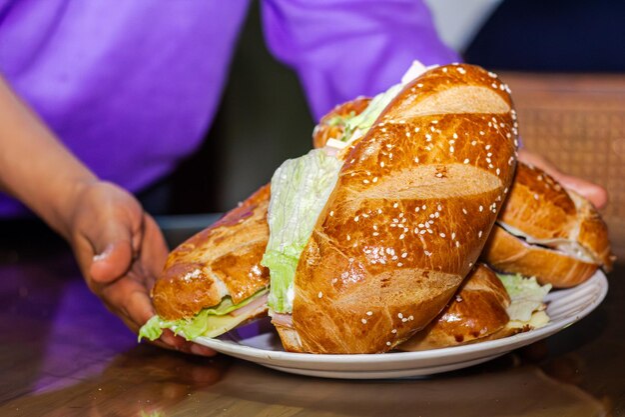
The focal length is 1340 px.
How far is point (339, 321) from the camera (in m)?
0.866
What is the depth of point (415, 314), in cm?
87.2
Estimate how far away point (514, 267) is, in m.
1.044
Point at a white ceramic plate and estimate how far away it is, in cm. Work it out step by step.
Pixel: (405, 364)
Edge pixels: (196, 340), (603, 298)
Apparent size = √((603 − 196)² + (340 − 298)²) = 409 px
Actual size ≈ 26.5 cm
Distance = focal length × actual size ÷ apparent size = 1340 × 26.5 ÷ 409 = 86.8 cm
